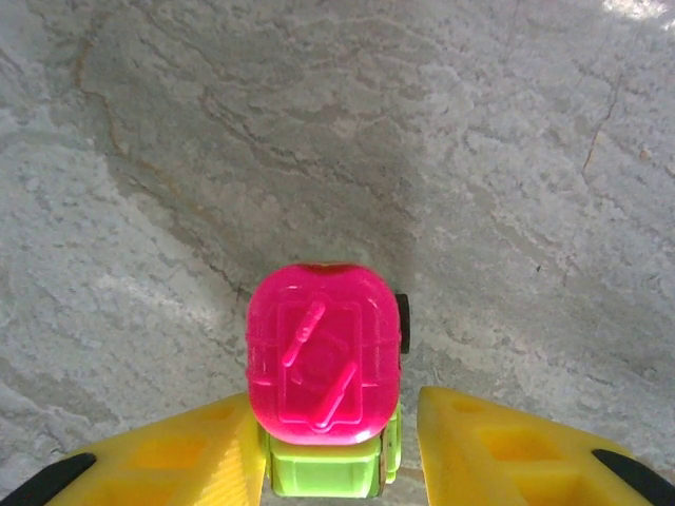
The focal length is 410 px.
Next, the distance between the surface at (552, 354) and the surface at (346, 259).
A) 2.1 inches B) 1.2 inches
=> A) 2.1 inches
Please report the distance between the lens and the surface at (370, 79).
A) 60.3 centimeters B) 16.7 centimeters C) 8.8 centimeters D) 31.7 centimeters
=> C) 8.8 centimeters
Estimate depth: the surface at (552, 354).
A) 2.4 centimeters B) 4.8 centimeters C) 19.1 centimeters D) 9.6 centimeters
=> D) 9.6 centimeters
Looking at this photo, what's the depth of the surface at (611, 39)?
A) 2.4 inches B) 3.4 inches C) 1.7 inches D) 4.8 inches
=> B) 3.4 inches
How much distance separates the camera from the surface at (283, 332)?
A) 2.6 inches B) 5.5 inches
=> A) 2.6 inches
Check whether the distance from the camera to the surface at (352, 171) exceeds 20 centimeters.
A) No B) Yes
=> A) No
